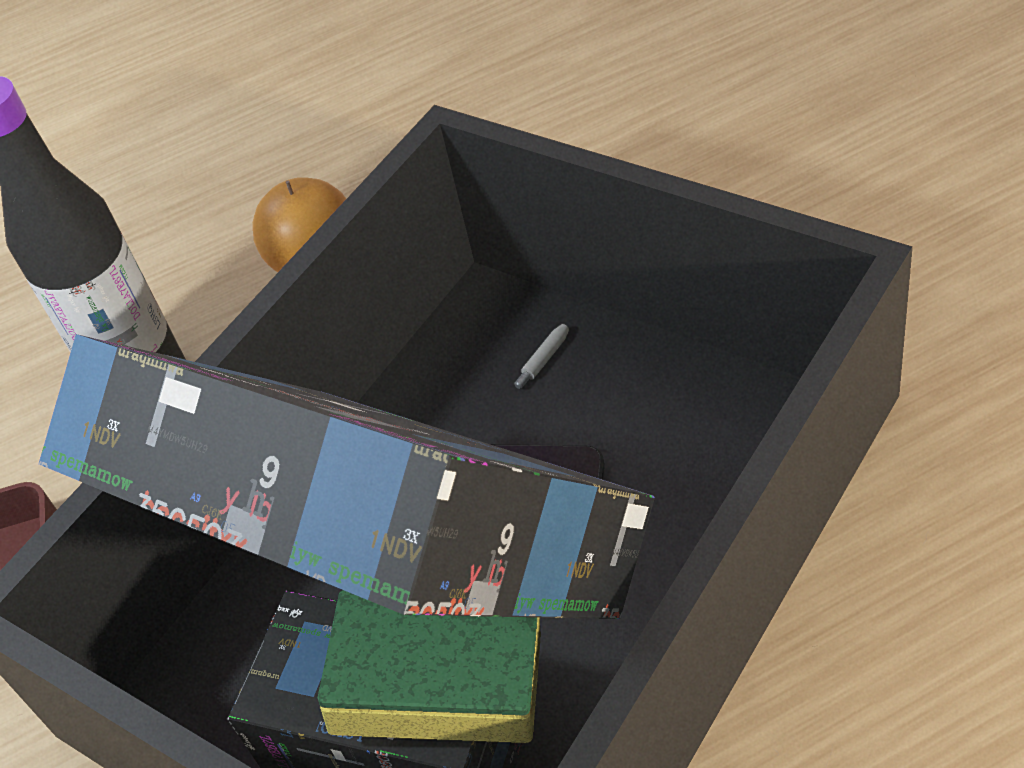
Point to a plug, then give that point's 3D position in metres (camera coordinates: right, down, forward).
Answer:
(542, 355), at (0.018, -0.017, 0.842)

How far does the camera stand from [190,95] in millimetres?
1087

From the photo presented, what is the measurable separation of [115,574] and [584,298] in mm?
333

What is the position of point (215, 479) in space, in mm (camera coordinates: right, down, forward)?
(-115, 37, 539)

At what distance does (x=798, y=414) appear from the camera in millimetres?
648

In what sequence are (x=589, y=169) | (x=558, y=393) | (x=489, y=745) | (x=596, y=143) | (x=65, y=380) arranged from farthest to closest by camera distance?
(x=596, y=143), (x=558, y=393), (x=589, y=169), (x=489, y=745), (x=65, y=380)

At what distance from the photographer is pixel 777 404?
801mm

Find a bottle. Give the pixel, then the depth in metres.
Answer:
(71, 244), 0.773 metres

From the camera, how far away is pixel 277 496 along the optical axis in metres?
0.522

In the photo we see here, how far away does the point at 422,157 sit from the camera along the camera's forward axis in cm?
82.3

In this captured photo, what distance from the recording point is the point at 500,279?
0.901 m

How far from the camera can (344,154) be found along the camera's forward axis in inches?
39.83

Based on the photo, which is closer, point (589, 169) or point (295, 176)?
point (589, 169)

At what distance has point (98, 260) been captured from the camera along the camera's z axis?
0.789 meters

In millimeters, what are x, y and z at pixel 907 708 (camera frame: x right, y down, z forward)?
(192, 157, 675)

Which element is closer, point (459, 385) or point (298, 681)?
point (298, 681)

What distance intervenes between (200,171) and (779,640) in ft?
1.843

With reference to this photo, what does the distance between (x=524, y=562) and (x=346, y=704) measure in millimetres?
111

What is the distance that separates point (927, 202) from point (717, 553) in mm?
383
